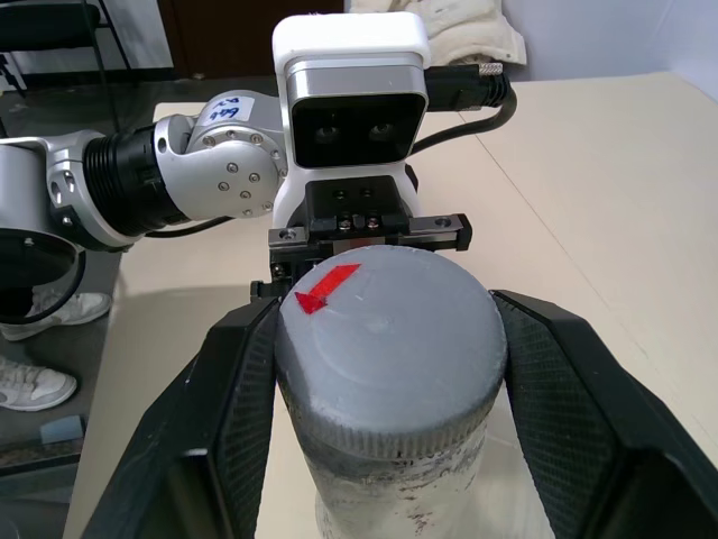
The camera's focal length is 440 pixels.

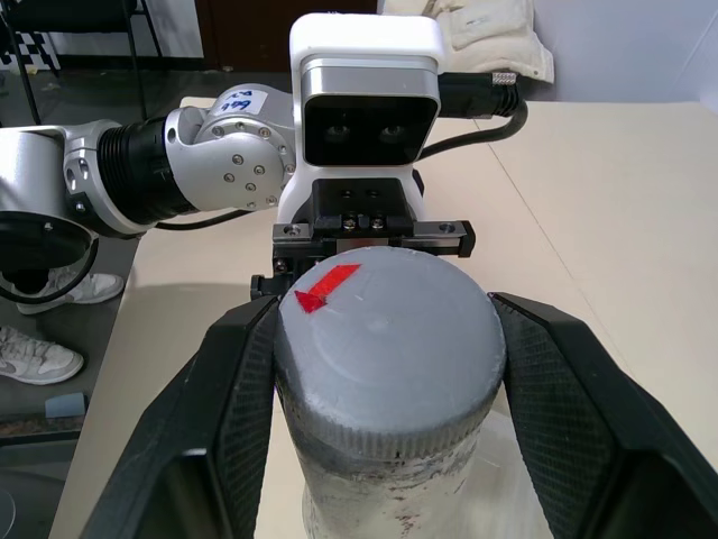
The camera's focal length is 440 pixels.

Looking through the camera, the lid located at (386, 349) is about 0.08 m away.
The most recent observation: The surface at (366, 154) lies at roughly 0.16 m from the camera.
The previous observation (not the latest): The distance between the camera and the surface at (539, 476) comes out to 0.08 m.
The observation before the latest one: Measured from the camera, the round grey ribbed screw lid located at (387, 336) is 0.09 m away.
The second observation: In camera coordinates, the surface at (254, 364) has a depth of 0.08 m.
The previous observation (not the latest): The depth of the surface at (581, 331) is 0.07 m.
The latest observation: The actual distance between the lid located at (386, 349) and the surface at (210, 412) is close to 0.03 m.
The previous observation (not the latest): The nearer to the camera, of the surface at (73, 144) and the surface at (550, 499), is the surface at (550, 499).
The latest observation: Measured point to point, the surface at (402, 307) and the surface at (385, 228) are 0.07 m apart.
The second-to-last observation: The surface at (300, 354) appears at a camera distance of 0.09 m.
